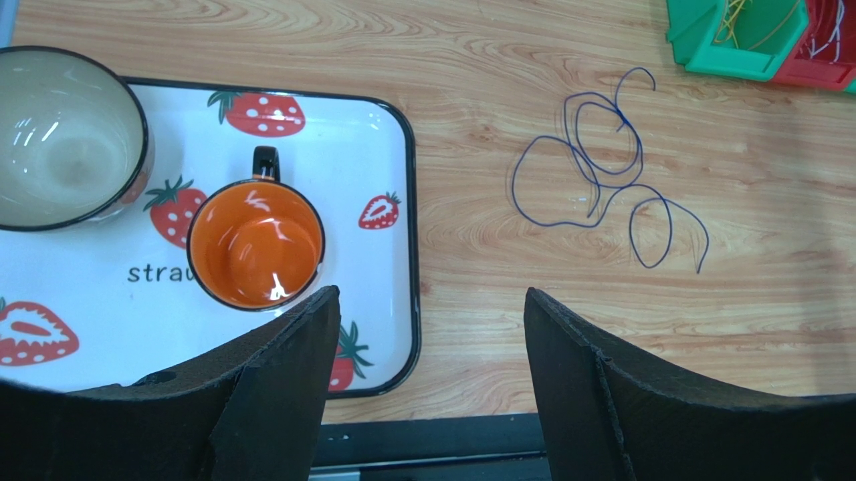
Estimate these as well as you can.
If the robot turns its camera a little to the right, does the strawberry-print tray located at (111, 316) move toward the middle of the view? -> No
If I poke the orange mug on its right side, will it slide toward the centre of the photo? -> No
